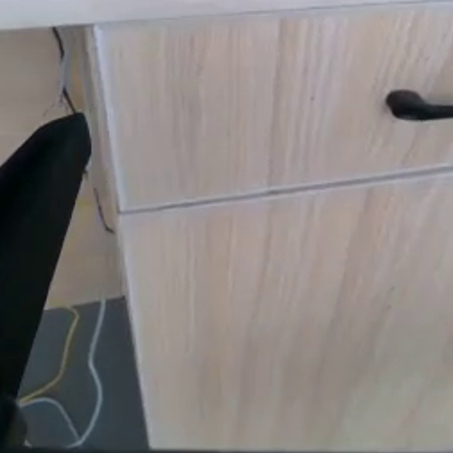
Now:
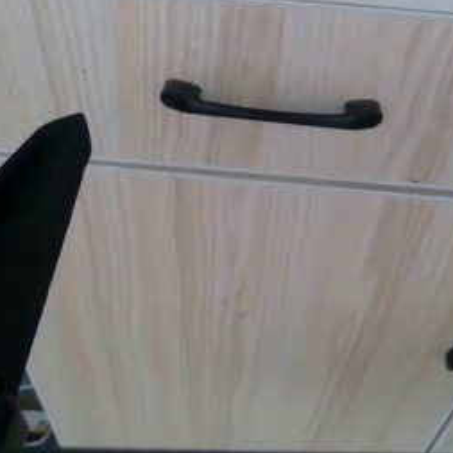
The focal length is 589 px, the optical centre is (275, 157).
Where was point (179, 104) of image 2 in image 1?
[419, 114]
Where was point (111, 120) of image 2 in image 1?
[323, 144]
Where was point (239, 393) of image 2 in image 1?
[360, 387]
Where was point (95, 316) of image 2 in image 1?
[242, 350]
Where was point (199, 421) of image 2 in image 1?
[312, 428]
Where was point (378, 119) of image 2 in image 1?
out of view
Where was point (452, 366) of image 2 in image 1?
out of view
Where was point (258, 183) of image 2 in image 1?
[443, 176]
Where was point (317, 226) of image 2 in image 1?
out of view
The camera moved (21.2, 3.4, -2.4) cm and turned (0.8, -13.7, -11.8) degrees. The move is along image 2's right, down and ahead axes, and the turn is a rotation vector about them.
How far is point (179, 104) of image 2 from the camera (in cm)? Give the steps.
In image 1: (419, 114)
Lens distortion: small
Without the rotation = (419, 114) rotated by (-0.8, 13.7, 11.8) degrees = (585, 167)
Disparity in x = 585 - 179 = 406 px
Pixels from centre = 585 - 275 = 310 px
Depth = (focal length · move right - pixels from centre · move ahead) / disparity = (589 · 21.2 - 310 · (-2.4)) / 406 = (12486.8 - (-744)) / 406 = 13230.8 / 406 = 32.6 cm
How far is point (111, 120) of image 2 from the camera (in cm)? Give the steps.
In image 1: (323, 144)
Lens distortion: small
Without the rotation = (323, 144) rotated by (-0.8, 13.7, 11.8) degrees = (470, 177)
Disparity in x = 470 - 111 = 359 px
Pixels from centre = 470 - 275 = 195 px
Depth = (focal length · move right - pixels from centre · move ahead) / disparity = (589 · 21.2 - 195 · (-2.4)) / 359 = (12486.8 - (-468)) / 359 = 12954.8 / 359 = 36.1 cm
